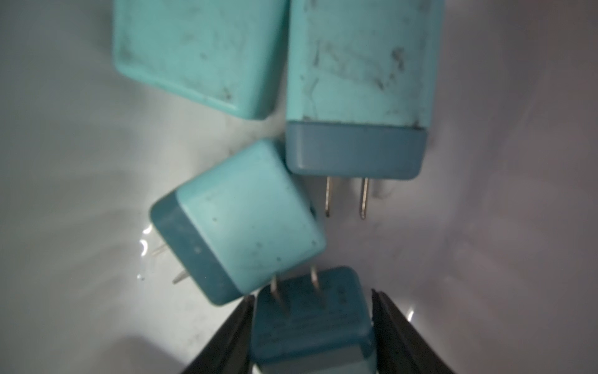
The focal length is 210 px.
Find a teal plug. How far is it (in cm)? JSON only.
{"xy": [364, 47], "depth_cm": 5.4}
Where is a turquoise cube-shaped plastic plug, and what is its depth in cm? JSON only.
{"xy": [206, 50], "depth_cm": 5.8}
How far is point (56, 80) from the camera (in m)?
0.07
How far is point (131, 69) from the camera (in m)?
0.06
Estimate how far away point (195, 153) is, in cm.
8.4
